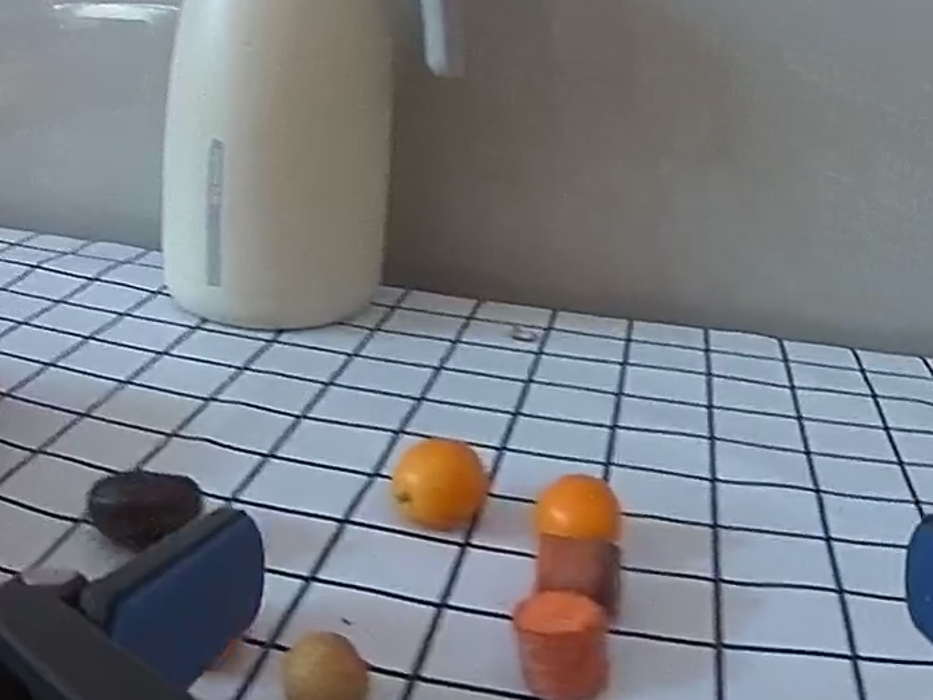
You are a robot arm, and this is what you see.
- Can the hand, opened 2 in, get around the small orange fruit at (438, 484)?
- Yep.
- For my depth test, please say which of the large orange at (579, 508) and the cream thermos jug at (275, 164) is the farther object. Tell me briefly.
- The cream thermos jug is more distant.
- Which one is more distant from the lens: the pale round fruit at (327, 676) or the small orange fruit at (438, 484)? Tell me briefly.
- The small orange fruit is farther.
